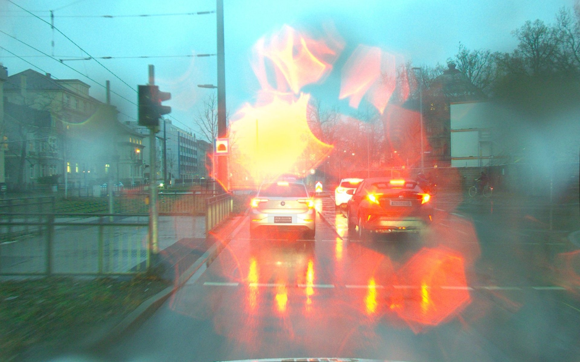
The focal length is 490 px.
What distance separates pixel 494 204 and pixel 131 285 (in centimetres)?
3105

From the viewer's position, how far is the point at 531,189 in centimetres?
3276

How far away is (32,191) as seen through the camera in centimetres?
6577

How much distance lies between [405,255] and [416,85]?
60955 mm

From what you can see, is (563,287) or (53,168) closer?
(563,287)

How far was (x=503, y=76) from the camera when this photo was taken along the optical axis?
232 ft

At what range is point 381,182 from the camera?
11527 millimetres

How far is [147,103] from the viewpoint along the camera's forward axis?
30.2ft

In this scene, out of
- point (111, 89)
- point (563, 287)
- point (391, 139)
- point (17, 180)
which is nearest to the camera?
point (563, 287)

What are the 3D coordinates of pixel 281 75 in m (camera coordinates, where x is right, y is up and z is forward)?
(-0.49, 3.59, 17.93)

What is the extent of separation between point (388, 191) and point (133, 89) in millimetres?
5977

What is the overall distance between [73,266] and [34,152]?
7545 centimetres

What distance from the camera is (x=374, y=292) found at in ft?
36.5

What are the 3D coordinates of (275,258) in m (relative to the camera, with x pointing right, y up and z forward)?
(-0.46, -1.85, 11.85)

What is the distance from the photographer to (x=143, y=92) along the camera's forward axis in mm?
9174

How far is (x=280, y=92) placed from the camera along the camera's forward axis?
58.7 feet

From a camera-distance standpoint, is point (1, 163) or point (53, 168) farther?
point (53, 168)

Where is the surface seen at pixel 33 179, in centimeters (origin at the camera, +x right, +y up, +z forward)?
(-3874, -14, 7240)

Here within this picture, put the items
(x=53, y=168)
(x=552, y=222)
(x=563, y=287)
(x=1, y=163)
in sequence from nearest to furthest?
(x=563, y=287) → (x=552, y=222) → (x=1, y=163) → (x=53, y=168)

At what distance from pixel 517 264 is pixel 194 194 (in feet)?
42.5

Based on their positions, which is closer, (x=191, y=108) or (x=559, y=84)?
(x=191, y=108)

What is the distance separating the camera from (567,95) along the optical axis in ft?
101

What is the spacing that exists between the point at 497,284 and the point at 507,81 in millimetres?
70233
